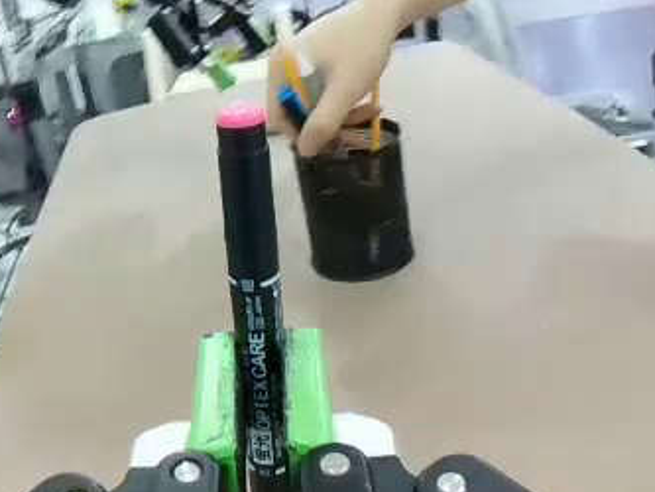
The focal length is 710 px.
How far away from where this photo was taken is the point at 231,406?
0.401ft

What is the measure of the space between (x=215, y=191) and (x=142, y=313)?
20.4 cm

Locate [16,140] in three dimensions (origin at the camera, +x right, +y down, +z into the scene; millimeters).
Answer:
(-1342, -454, 2865)

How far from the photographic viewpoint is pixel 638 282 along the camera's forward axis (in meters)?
0.46

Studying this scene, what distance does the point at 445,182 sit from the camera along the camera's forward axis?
638mm

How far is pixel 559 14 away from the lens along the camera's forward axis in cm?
454.4

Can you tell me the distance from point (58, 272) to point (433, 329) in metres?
0.34

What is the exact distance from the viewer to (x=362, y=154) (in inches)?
18.74

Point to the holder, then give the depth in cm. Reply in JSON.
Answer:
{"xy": [355, 205], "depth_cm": 48.9}

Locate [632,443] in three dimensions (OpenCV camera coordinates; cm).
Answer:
(16.0, 10.3, 33.9)

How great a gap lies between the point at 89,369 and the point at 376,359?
197 millimetres

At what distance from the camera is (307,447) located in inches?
4.48

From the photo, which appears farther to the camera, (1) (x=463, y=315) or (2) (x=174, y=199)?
(2) (x=174, y=199)

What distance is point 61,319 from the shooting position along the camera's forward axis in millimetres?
529

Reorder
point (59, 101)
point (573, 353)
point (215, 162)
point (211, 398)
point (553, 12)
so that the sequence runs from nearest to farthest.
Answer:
point (211, 398) → point (573, 353) → point (215, 162) → point (59, 101) → point (553, 12)

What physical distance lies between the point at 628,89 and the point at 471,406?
3216 mm

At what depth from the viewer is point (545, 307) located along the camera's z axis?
45.3 cm

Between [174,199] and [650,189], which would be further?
[174,199]
